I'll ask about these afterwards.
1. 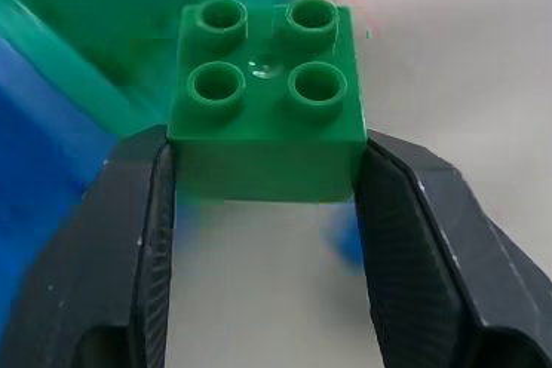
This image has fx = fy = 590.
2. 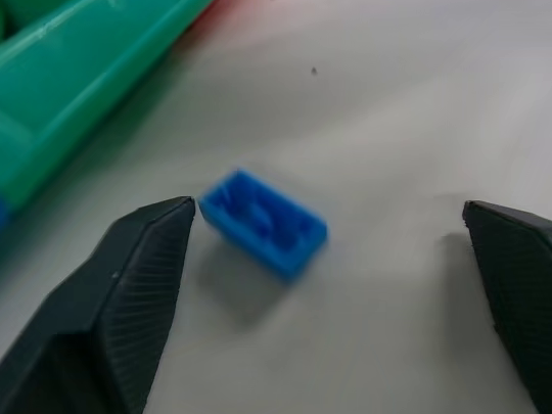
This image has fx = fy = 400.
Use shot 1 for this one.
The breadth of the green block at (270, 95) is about 3.2 centimetres.
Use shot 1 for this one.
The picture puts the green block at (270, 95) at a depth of 10.1 centimetres.
